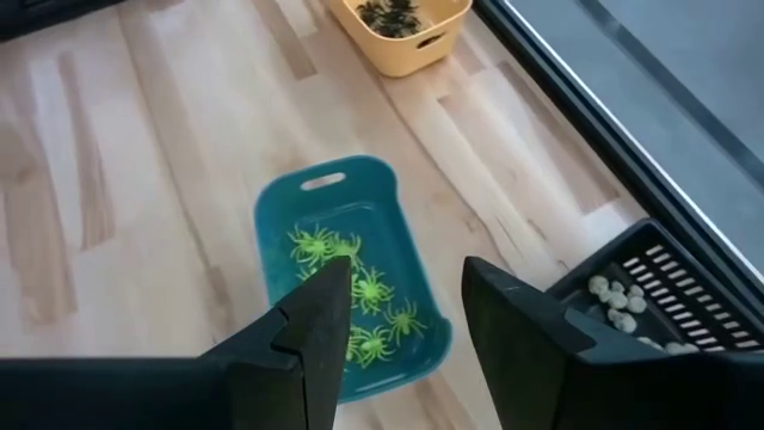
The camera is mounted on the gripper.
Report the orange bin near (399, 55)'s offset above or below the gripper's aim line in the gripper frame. Move the gripper 67 millimetres up.
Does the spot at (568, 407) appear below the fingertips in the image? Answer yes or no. Yes.
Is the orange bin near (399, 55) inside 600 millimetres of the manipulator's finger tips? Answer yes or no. yes
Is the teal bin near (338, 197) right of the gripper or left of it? Left, judging by the image.
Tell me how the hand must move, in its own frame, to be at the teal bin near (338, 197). Move 44 millimetres left, 41 millimetres down and 203 millimetres forward.
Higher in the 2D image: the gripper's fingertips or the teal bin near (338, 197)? The teal bin near (338, 197) is higher in the 2D image.
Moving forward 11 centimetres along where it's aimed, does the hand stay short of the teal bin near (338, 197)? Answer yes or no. yes
